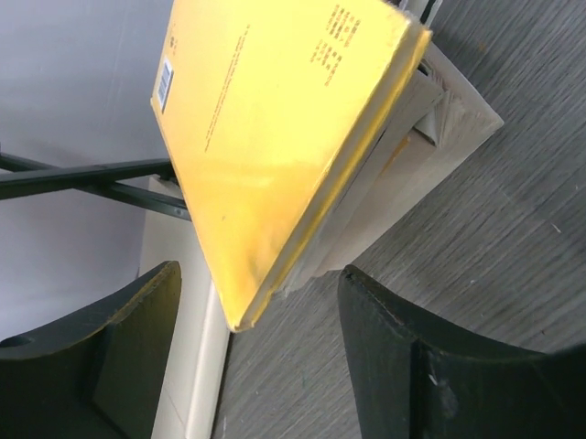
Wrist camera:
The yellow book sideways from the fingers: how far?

Right: 1.1 cm

